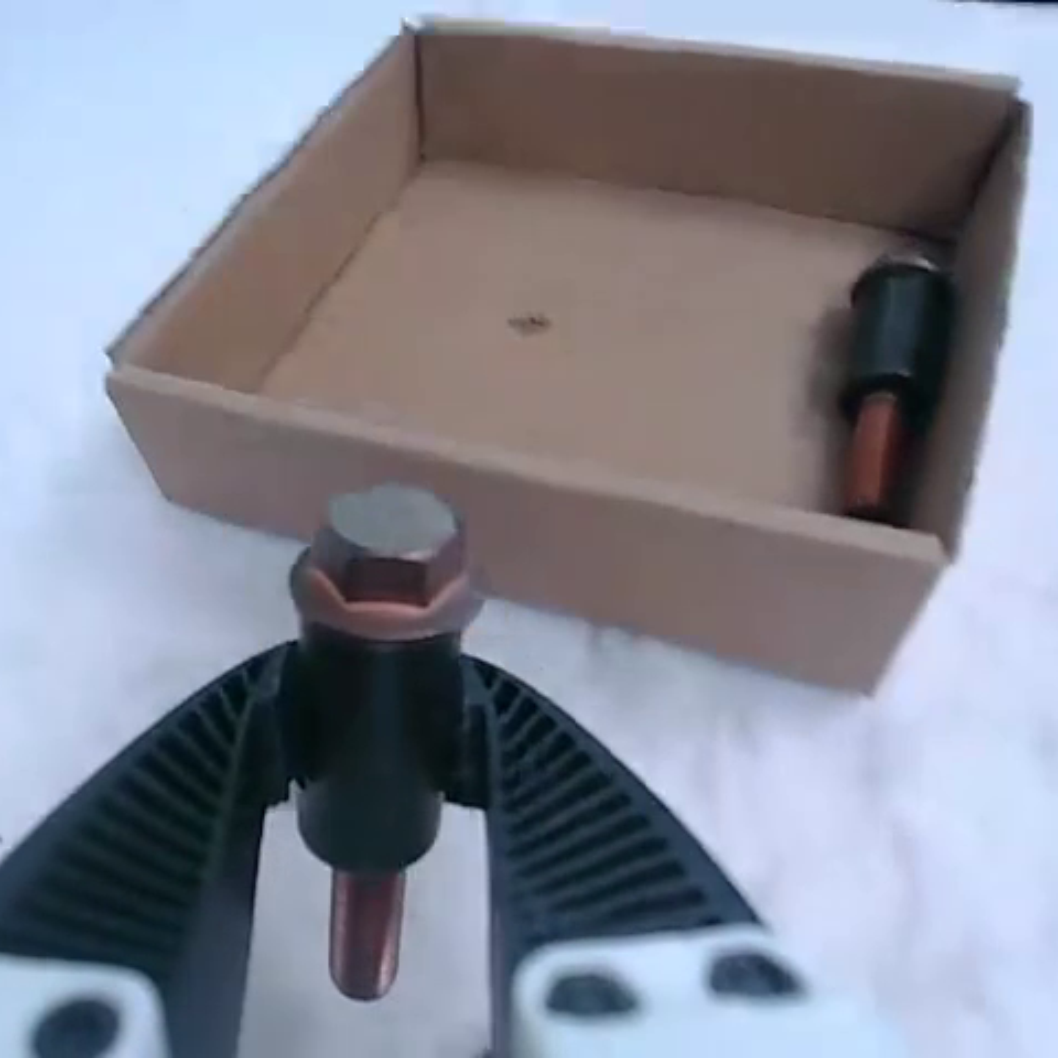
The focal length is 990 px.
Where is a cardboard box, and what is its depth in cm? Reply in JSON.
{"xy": [578, 552], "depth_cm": 17.9}
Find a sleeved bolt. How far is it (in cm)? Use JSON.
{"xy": [369, 761], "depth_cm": 11.5}
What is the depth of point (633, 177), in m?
0.279
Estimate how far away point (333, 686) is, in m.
0.111
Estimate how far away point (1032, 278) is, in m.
0.246
